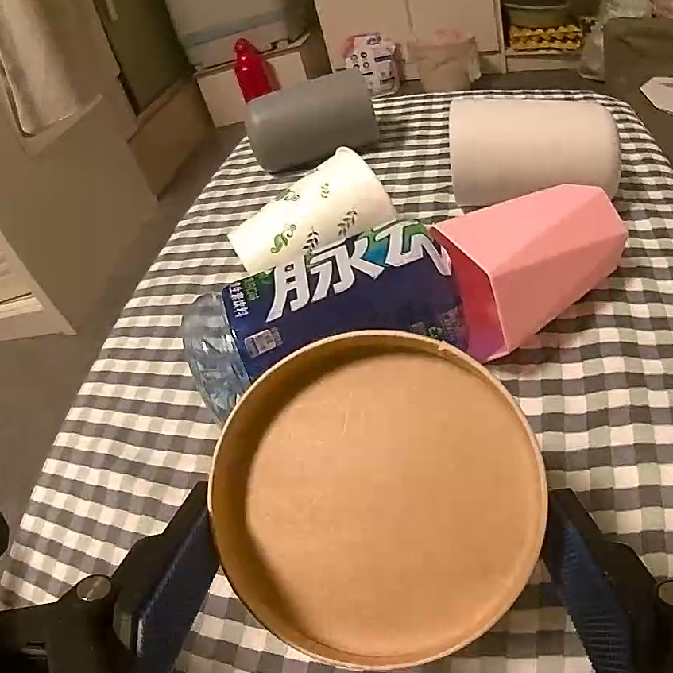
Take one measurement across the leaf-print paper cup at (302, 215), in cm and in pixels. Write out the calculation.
Physical span ~ 8.1 cm
Edges: (235, 250), (377, 178)
Span in the image = sqrt((377 - 235)**2 + (250 - 178)**2) = 159 px
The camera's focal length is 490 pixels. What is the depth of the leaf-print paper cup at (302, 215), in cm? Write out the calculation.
Distance from the camera = focal length * physical span / span in the image = 490 * 8.1 / 159 = 25.0 cm
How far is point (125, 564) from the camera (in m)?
0.075
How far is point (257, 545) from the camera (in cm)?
10.1
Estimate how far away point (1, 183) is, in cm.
83.4
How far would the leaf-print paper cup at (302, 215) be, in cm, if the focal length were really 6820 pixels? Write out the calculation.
Distance from the camera = focal length * physical span / span in the image = 6820 * 8.1 / 159 = 347.4 cm
